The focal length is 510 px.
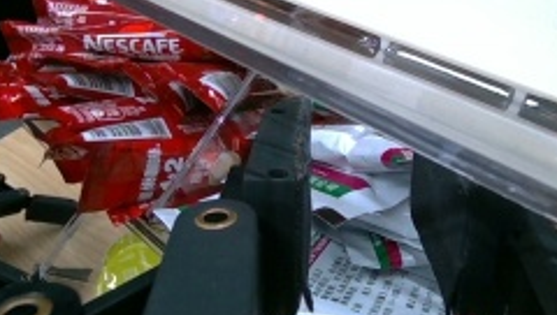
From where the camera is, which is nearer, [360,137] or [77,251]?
[360,137]

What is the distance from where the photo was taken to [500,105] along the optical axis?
0.401ft

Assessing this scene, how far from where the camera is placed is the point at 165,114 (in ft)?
0.63

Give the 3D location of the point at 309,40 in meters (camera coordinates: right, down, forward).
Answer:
(0.011, -0.040, 0.169)

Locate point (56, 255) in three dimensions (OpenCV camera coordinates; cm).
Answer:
(-17.6, 7.8, 42.5)

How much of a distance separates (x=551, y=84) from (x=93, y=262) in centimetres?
38.0

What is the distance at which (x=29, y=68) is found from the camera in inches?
8.71

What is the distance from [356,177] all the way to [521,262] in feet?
0.30

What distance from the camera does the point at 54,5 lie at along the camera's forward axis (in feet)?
0.75

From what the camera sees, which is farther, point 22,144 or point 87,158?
point 22,144

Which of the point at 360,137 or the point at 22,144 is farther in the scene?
the point at 22,144

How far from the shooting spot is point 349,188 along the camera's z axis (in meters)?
0.15

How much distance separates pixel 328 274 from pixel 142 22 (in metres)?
0.14

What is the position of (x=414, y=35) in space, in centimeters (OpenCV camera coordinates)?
(4.0, -3.6, 14.3)

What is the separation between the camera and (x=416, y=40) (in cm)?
14.0

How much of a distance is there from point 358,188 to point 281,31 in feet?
0.21

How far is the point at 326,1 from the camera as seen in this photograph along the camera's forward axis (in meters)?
0.17

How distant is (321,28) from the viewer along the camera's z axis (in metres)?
0.17

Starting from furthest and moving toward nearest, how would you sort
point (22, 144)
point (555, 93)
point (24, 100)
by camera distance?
point (22, 144)
point (24, 100)
point (555, 93)

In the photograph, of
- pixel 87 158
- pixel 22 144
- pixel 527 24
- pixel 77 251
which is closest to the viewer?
pixel 527 24

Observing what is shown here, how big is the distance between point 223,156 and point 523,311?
136mm

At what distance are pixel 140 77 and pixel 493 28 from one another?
0.397ft

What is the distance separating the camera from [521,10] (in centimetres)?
15.2
